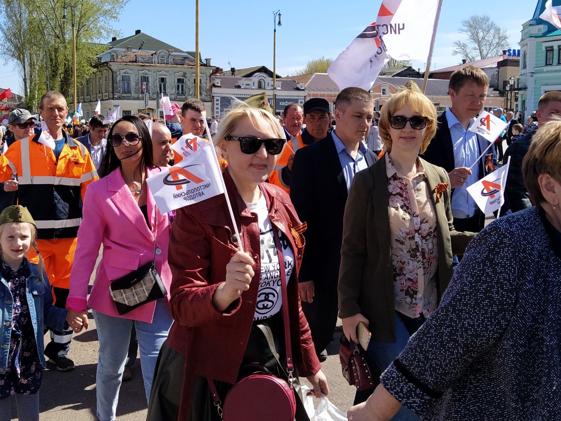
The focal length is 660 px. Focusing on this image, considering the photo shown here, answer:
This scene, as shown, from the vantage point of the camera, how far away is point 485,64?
1451cm

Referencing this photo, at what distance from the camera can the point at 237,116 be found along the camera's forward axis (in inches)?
105

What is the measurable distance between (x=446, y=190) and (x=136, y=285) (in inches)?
69.1

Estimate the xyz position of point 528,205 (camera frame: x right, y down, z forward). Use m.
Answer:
(1.68, -0.04, 4.59)

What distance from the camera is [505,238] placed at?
72.6 inches

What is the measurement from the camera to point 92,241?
3.79 metres

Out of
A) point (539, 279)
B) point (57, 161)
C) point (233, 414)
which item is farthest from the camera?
point (57, 161)

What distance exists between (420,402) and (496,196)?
2.55 metres

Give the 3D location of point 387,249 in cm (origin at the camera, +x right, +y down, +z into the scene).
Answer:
(50, 18, 313)

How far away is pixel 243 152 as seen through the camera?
2.61 meters

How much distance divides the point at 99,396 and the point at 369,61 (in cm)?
349

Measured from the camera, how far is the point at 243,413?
2359 millimetres

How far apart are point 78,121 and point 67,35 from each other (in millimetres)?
20716

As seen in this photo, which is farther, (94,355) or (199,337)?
(94,355)

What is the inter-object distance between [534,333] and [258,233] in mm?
1116

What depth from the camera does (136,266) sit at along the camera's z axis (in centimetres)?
377

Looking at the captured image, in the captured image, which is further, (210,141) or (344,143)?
(344,143)

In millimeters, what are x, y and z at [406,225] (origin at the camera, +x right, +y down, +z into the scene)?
(595, 70, 3180)

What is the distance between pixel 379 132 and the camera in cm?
346

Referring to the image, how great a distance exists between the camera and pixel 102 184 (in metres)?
3.85

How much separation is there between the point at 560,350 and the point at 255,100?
1909mm

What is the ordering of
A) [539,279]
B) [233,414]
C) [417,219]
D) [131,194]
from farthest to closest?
[131,194]
[417,219]
[233,414]
[539,279]

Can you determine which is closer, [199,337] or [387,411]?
[387,411]
